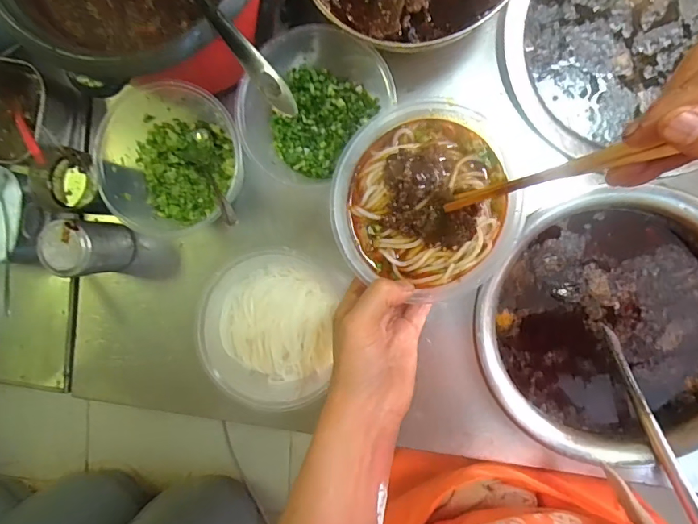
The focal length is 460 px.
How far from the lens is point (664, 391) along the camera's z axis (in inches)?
18.33

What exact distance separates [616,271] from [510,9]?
0.28m

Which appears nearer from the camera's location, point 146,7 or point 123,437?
point 146,7

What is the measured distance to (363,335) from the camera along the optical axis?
31.4 cm

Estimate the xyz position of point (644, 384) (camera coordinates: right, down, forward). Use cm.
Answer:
(29.9, 12.4, 46.6)

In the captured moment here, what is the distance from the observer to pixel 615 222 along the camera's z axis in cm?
47.5

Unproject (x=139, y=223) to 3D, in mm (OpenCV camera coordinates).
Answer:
(-198, -36, 435)

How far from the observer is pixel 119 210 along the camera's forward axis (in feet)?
1.40

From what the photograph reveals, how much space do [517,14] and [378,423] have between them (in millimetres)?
388

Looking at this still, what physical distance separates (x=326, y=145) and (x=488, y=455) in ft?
1.16

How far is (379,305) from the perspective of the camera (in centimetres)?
31.7

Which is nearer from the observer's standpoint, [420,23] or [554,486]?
[420,23]

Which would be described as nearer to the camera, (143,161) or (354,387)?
(354,387)

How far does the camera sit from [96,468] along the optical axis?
1.38 metres

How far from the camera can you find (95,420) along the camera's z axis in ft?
4.48

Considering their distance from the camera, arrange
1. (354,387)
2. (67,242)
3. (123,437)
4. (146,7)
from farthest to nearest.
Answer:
(123,437)
(67,242)
(146,7)
(354,387)

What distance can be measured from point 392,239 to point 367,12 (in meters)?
0.21

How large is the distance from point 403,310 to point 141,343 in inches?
11.60

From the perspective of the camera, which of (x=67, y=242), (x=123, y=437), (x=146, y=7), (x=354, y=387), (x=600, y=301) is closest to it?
(x=354, y=387)

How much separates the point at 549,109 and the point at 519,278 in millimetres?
171

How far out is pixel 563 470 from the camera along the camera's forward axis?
453 mm

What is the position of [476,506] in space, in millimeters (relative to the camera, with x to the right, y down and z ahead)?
(121, 232, 436)

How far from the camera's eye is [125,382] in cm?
49.8
